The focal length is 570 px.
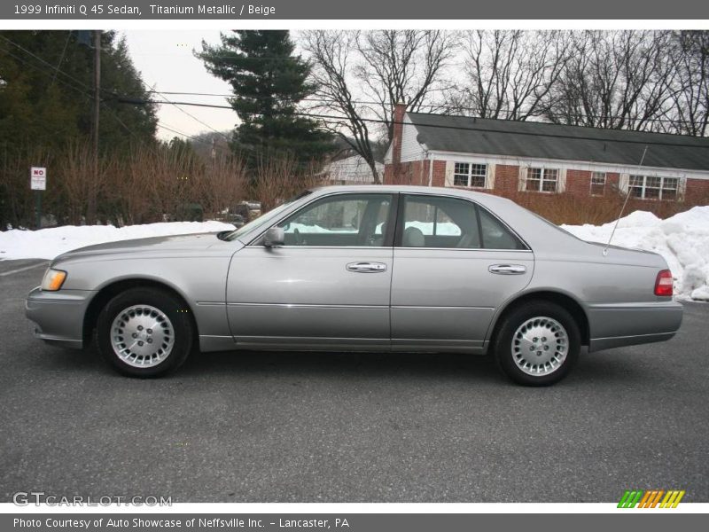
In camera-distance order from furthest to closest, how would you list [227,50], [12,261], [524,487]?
[227,50] → [12,261] → [524,487]

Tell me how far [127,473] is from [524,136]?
33.5m

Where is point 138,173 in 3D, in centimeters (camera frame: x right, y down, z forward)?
(-728, -313, 1909)

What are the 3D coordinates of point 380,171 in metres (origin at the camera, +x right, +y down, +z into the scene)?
(2.18, -7.87, 47.19)

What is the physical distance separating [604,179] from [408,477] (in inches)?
1312

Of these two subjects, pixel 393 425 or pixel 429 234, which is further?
pixel 429 234

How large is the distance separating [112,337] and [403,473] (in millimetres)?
2512

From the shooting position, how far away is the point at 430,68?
46.8 metres

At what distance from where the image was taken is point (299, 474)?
2918 mm

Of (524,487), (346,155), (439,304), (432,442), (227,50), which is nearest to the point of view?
(524,487)

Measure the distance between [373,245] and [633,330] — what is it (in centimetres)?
215

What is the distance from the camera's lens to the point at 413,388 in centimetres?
439

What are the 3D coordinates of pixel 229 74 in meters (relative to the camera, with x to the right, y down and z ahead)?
(-7.54, -11.48, 34.00)

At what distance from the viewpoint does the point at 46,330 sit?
429cm

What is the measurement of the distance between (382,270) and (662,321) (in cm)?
229

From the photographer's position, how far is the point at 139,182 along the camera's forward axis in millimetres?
19094

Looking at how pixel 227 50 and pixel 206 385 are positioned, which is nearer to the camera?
pixel 206 385

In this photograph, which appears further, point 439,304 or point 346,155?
point 346,155

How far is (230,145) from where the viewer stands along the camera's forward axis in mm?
35000

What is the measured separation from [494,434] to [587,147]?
33.8 meters

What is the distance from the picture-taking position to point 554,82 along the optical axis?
48.4 m

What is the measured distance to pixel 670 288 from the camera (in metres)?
4.54

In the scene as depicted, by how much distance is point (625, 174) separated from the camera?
32.2 metres
